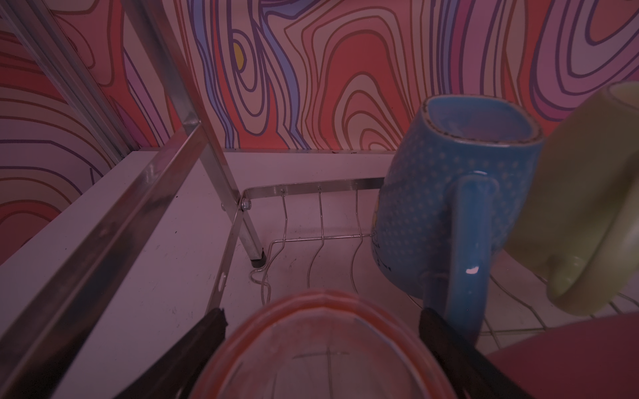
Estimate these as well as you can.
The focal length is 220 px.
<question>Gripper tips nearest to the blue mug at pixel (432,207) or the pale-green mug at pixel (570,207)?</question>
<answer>The blue mug</answer>
